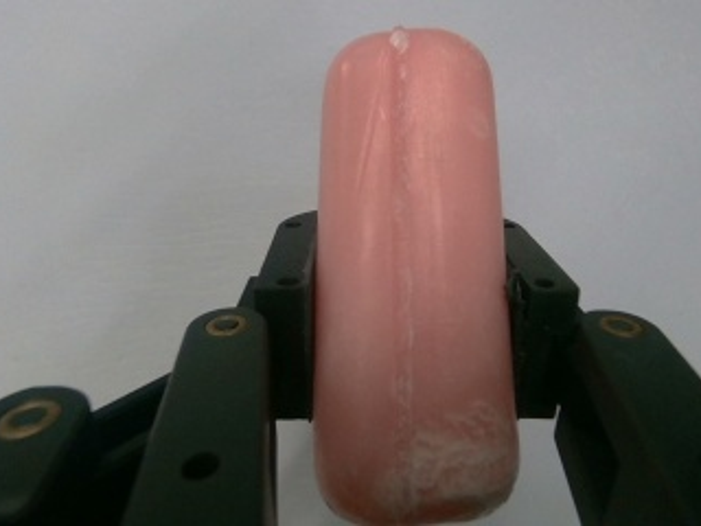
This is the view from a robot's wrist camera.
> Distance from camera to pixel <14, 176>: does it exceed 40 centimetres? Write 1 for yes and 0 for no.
0
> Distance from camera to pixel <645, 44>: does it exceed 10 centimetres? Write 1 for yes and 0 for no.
1
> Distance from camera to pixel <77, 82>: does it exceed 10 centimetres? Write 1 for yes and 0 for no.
1
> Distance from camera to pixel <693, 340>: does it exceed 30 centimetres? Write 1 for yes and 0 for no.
0
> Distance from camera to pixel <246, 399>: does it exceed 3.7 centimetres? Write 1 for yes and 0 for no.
1
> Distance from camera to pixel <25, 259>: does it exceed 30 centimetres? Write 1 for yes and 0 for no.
0
